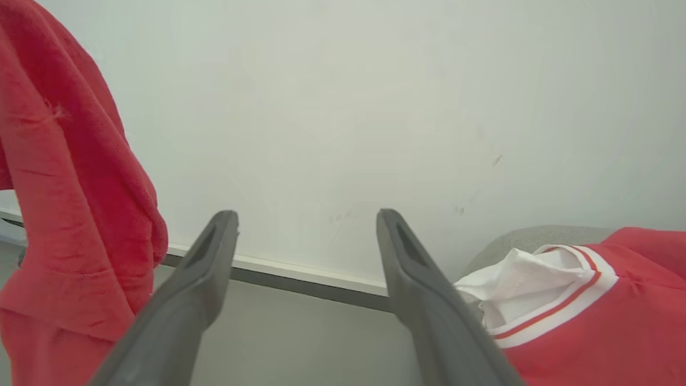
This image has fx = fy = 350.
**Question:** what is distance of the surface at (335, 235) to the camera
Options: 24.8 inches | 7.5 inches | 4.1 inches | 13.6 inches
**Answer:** 24.8 inches

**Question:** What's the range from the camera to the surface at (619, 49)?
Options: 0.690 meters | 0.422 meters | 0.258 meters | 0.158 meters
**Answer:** 0.422 meters

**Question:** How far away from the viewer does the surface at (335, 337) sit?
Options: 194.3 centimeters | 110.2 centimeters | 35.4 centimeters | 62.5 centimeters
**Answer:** 62.5 centimeters

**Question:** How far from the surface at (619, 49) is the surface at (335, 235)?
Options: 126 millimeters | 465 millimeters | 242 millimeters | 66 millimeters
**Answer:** 465 millimeters

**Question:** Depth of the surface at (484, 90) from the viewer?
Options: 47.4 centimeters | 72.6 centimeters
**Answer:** 47.4 centimeters

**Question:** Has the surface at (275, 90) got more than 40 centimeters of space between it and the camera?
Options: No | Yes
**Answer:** Yes

